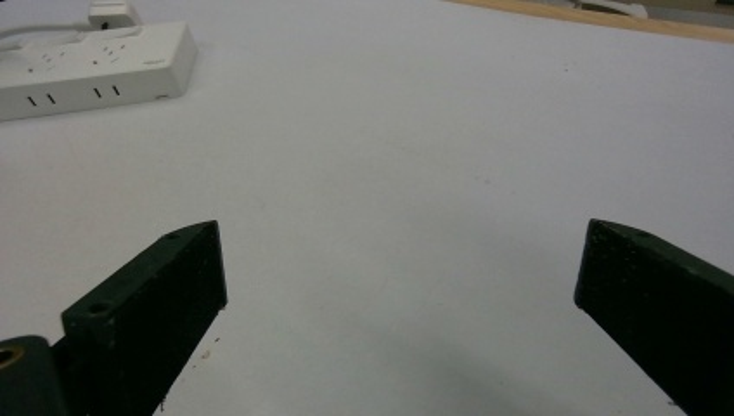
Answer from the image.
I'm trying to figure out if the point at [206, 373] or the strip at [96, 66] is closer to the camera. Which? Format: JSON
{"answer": "point at [206, 373]"}
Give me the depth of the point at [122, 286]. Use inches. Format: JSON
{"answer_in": 2.5}
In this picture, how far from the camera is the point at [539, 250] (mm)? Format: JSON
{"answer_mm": 165}
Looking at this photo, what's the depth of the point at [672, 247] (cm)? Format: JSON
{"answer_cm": 7.3}
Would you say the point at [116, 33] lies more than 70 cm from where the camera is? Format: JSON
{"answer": false}
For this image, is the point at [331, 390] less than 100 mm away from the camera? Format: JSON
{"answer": false}
